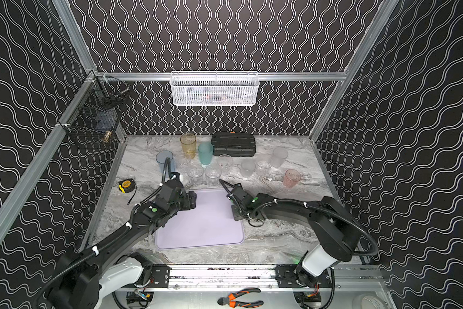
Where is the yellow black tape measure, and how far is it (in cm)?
(126, 185), 97.8 cm
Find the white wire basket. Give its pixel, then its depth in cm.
(208, 88), 61.5 cm
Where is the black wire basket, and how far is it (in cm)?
(92, 118), 95.2 cm
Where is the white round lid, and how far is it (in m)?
(366, 301), 0.714 m
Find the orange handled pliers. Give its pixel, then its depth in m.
(230, 300), 0.701 m
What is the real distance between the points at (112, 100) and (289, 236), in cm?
99.5
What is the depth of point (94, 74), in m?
0.915
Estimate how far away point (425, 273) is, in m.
0.599
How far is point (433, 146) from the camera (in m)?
0.573
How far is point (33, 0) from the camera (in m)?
0.624
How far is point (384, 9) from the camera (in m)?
0.732
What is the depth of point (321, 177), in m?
1.043
